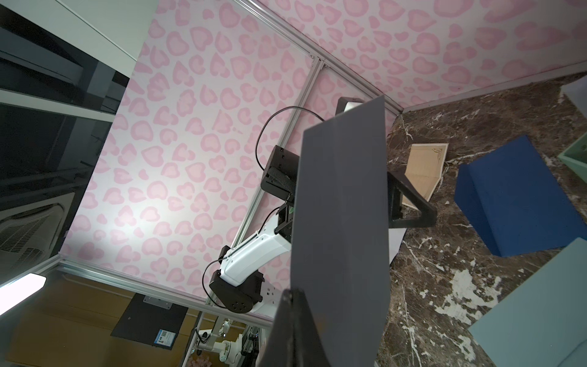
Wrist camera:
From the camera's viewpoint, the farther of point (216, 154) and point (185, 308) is point (185, 308).
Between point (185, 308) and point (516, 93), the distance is 1318 mm.
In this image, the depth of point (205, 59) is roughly 725 mm.
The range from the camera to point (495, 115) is 495 mm.
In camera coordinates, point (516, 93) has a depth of 469 mm.
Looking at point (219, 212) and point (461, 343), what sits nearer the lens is point (461, 343).
